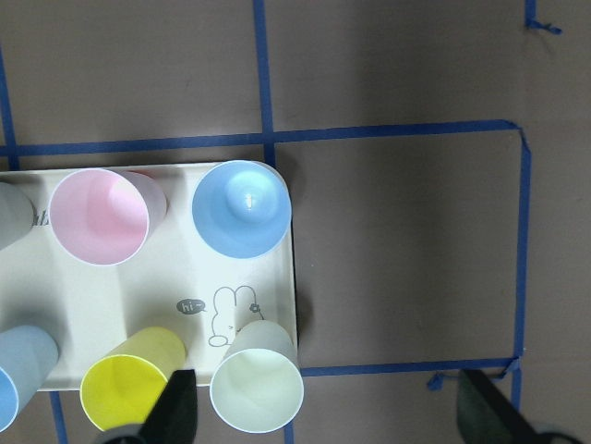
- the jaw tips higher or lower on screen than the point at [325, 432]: higher
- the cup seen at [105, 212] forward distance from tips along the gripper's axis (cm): 23.2
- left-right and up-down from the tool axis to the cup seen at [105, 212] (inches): 7.4 to the left, then 1.6 up
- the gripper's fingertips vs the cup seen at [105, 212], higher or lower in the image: lower
